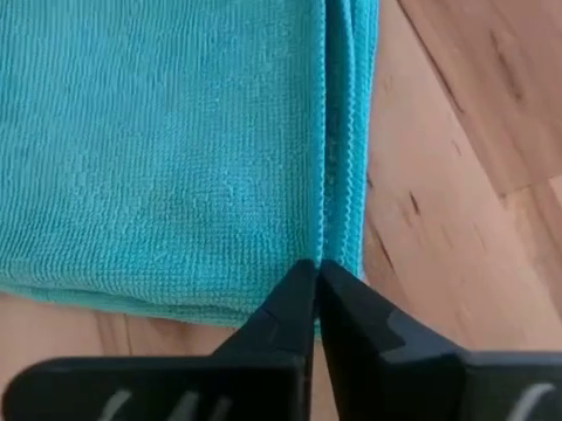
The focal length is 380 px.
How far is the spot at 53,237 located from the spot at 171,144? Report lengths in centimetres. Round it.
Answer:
Approximately 5 cm.
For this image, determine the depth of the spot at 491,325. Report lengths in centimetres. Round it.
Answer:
Approximately 10 cm.
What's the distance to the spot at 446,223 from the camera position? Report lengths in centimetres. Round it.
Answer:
Approximately 11 cm.
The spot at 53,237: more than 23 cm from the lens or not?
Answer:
No.
